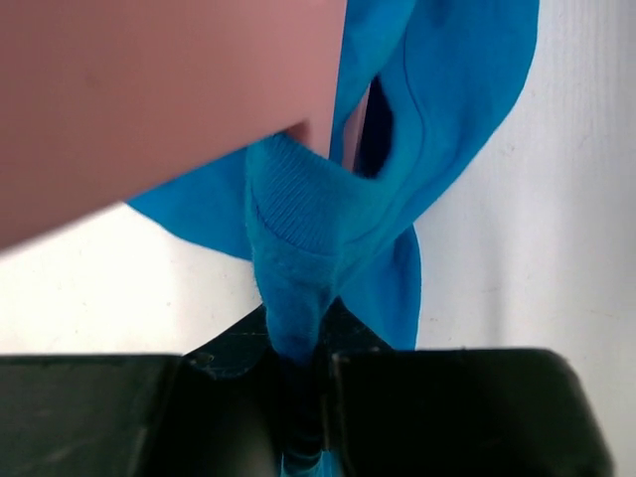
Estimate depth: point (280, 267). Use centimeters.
9.3 centimeters
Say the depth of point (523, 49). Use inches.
8.3 inches
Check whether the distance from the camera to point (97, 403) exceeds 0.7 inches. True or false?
true
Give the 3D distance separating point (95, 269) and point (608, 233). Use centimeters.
39.8 centimeters
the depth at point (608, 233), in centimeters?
22.0 centimeters
